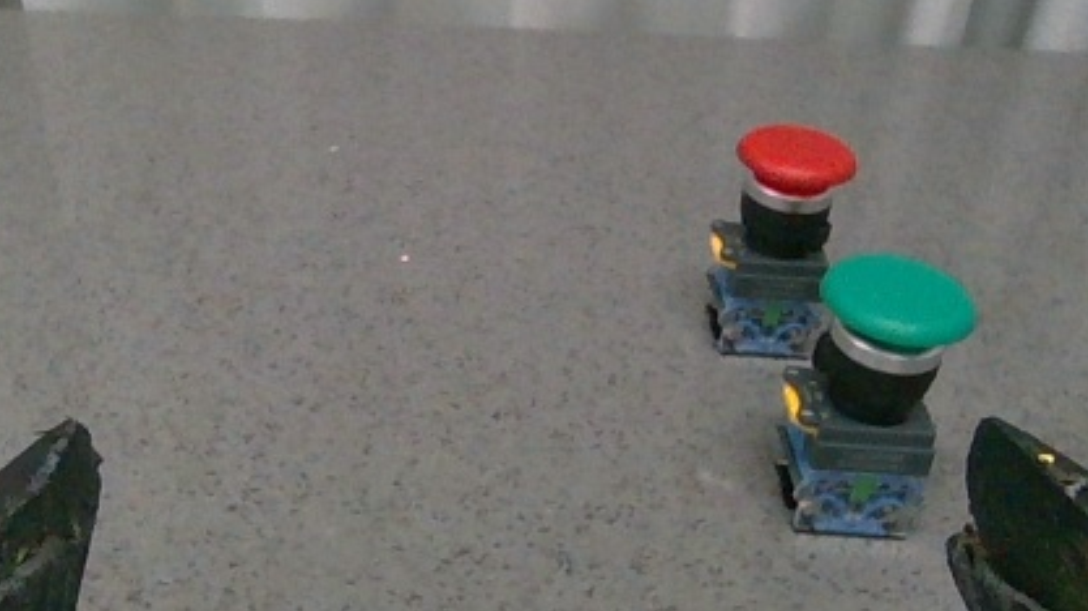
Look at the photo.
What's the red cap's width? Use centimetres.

~3.6 cm

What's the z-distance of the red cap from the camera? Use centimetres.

~33.8 cm

